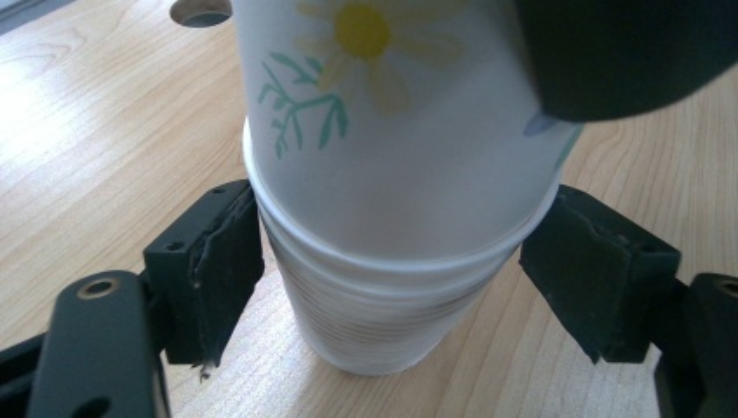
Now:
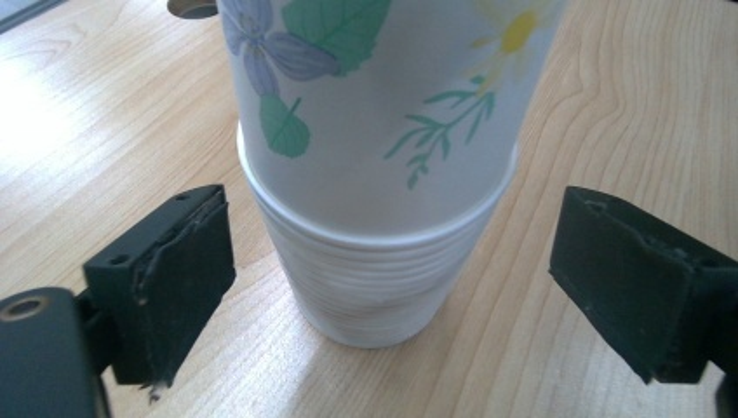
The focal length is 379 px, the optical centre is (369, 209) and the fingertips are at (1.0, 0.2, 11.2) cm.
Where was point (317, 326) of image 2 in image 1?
[318, 350]
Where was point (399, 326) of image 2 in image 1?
[403, 356]
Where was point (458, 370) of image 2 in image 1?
[460, 396]
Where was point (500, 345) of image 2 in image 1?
[501, 372]
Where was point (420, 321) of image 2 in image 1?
[422, 349]
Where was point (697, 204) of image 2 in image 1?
[693, 231]
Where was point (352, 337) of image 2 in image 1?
[353, 362]
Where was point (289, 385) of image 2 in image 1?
[289, 411]
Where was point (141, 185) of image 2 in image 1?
[141, 198]
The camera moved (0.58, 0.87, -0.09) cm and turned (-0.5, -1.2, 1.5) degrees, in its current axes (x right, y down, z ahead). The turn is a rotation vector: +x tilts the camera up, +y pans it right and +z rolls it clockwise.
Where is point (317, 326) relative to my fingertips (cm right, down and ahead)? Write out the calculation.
Same point in image 1: (318, 350)
Lens distortion: small
With the camera's turn undone = (318, 350) rotated by (0.5, 1.2, -1.5) degrees = (330, 347)
Parallax in y = 347 − 326 = 21 px
Pixels from centre = 347 − 209 = 138 px
Depth = (focal length × move down − pixels from centre × move ahead) ÷ parallax = (379 × 0.87 − 138 × (-0.09)) ÷ 21 = (329.73 − (-12.42)) ÷ 21 = 342.15 ÷ 21 = 16.3 cm
Right of the camera = (x − centre x) × depth ÷ focal length = (317 − 369) × 16.3 ÷ 379 = -2.2 cm
Down from the camera = (y − centre y) × depth ÷ focal length = (326 − 209) × 16.3 ÷ 379 = 5.0 cm
From the fingertips = (right, down, depth) − fingertips = (-2.2, 5.0, 16.3) − (1.0, 0.2, 11.2) = (-3.2, 4.8, 5.1) cm
Between the fingers? no
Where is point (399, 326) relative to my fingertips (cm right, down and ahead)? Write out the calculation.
Same point in image 1: (403, 356)
Lens distortion: small
With the camera's turn undone = (403, 356) rotated by (0.5, 1.2, -1.5) degrees = (415, 351)
Parallax in y = 351 − 326 = 25 px
Pixels from centre = 351 − 209 = 142 px
Depth = (focal length × move down − pixels from centre × move ahead) ÷ parallax = (379 × 0.87 − 142 × (-0.09)) ÷ 25 = (329.73 − (-12.78)) ÷ 25 = 342.51 ÷ 25 = 13.7 cm
Right of the camera = (x − centre x) × depth ÷ focal length = (399 − 369) × 13.7 ÷ 379 = 1.1 cm
Down from the camera = (y − centre y) × depth ÷ focal length = (326 − 209) × 13.7 ÷ 379 = 4.2 cm
From the fingertips = (right, down, depth) − fingertips = (1.1, 4.2, 13.7) − (1.0, 0.2, 11.2) = (0.1, 4.0, 2.5) cm
Between the fingers? no
